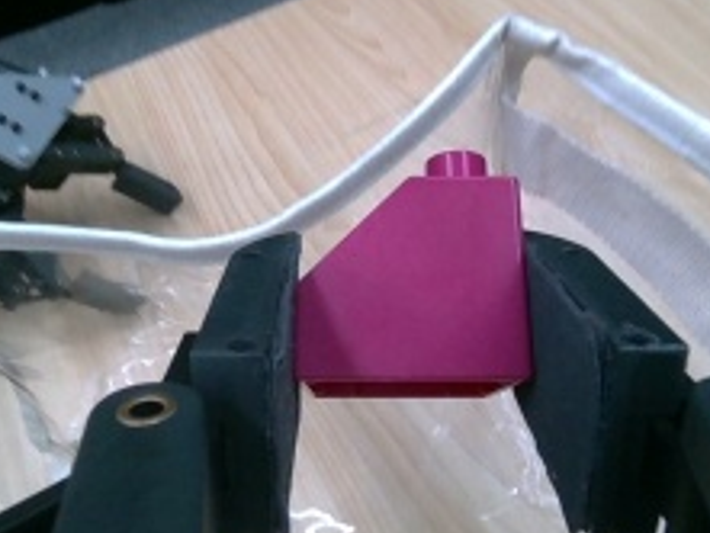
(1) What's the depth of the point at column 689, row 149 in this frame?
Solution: 7.1 inches
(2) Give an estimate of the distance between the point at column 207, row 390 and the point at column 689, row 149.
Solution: 6.0 inches
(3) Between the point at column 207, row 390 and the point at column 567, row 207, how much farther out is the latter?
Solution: 6.3 inches
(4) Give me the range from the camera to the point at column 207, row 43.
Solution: 20.5 inches
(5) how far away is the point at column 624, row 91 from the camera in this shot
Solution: 7.4 inches
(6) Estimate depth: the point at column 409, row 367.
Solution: 3.8 inches
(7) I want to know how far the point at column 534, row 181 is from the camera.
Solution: 9.1 inches
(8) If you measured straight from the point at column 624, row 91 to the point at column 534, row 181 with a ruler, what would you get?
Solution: 2.0 inches
